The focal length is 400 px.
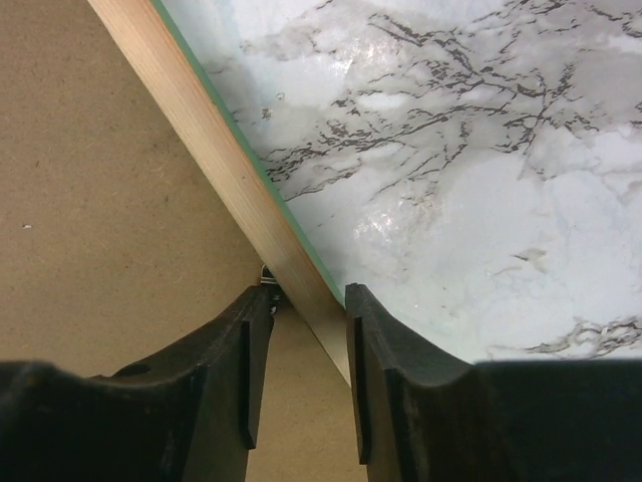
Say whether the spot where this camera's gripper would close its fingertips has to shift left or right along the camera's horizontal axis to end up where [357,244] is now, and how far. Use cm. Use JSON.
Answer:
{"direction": "right", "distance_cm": 2.0}

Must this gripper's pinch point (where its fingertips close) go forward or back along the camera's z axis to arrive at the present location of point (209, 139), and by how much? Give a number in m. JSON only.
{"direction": "back", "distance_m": 0.025}

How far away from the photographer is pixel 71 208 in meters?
0.144

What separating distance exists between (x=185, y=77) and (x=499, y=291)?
150 millimetres

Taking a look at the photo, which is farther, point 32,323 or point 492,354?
point 492,354

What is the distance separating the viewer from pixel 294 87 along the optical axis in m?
0.140

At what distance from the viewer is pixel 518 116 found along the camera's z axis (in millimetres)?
149

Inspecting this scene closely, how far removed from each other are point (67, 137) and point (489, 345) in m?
0.194

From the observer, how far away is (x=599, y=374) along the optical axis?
0.033 meters

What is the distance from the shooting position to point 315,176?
151 mm

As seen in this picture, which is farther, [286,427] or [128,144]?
[286,427]

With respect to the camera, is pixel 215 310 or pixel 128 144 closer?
pixel 128 144

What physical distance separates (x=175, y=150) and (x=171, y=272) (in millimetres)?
48

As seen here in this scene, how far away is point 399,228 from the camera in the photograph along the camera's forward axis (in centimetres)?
16.1

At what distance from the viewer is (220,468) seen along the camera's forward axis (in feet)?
0.266

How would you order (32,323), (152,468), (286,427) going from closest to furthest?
(152,468), (32,323), (286,427)

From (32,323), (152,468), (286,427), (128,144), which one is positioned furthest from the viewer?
(286,427)

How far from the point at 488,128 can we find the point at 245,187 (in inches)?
3.72

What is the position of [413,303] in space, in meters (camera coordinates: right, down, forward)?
(0.039, 0.027, 0.173)

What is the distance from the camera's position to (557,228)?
16.6cm

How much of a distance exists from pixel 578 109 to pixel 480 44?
0.047 m

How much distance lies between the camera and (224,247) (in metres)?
0.154

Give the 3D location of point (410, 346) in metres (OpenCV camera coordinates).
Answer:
(0.019, 0.023, 0.087)

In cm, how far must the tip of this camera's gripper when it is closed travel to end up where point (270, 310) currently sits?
1.8

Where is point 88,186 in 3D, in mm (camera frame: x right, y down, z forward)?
(-86, -21, 142)

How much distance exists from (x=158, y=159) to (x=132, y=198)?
0.060ft

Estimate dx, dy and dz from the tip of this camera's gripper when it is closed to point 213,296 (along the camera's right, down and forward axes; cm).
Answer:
(-3.9, 0.2, 1.2)
